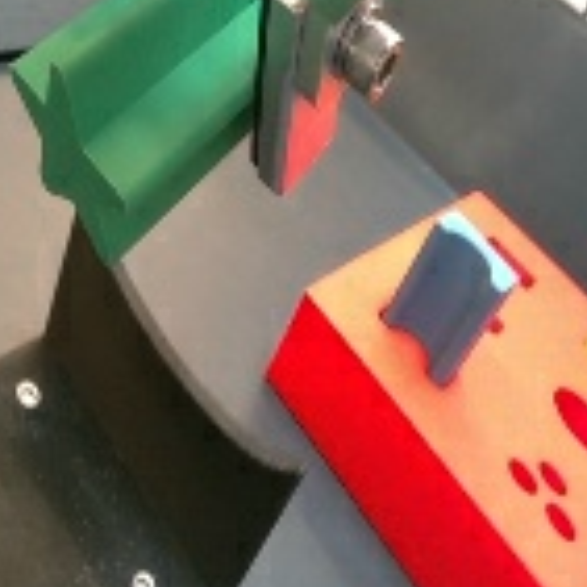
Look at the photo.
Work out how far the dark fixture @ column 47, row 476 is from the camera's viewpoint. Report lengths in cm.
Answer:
About 25.0 centimeters.
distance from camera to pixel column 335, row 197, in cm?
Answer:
Roughly 50.4 centimeters.
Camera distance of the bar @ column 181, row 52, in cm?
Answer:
Maybe 12.0 centimeters.
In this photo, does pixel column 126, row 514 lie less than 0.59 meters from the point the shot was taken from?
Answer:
yes
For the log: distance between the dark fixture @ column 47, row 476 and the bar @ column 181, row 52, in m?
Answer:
Around 0.174 meters, point to point.
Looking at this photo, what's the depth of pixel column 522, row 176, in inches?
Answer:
Around 23.0 inches.
